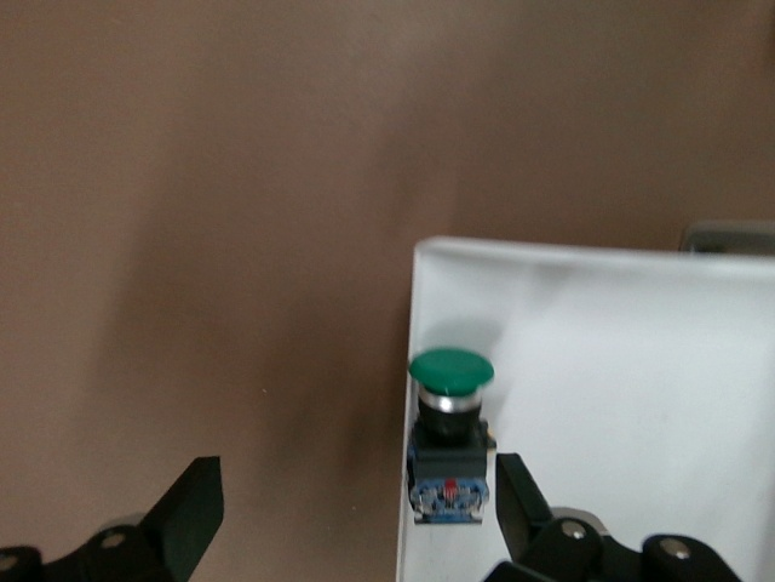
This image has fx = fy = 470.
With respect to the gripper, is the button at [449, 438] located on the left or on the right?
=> Right.
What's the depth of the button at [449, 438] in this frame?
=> 231 mm.
